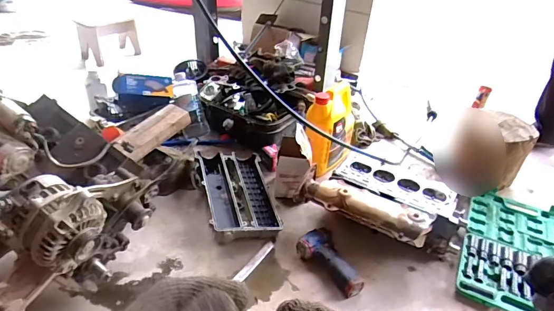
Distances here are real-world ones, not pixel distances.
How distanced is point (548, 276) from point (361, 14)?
4.440 ft

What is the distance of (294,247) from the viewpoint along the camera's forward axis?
42.49 inches

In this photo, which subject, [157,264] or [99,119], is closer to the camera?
[157,264]

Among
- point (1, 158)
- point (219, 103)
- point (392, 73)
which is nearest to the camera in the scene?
point (1, 158)

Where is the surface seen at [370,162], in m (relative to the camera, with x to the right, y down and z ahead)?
(0.294, 0.023, 1.208)

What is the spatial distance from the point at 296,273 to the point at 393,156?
2.241 feet

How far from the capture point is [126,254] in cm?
101.7

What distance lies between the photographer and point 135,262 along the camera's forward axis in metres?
1.001

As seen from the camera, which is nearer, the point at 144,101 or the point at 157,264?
the point at 157,264

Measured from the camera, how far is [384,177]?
115.3 cm

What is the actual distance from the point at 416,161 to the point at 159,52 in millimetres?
1508

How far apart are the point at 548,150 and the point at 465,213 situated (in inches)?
23.92

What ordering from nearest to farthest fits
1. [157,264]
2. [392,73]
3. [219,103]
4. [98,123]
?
1. [157,264]
2. [98,123]
3. [219,103]
4. [392,73]

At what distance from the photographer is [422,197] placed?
107.9 centimetres

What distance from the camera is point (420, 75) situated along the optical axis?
199.7 cm

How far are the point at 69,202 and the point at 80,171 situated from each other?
0.246m

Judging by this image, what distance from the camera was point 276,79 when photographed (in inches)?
57.82

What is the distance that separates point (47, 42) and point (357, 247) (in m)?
2.080

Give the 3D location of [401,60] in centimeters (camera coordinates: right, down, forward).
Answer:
(68.8, -52.7, 211.5)

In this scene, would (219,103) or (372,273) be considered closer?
(372,273)

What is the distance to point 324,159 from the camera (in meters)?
1.297

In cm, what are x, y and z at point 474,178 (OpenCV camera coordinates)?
(71.3, 8.5, 137.8)

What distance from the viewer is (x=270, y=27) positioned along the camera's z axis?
1.733 metres
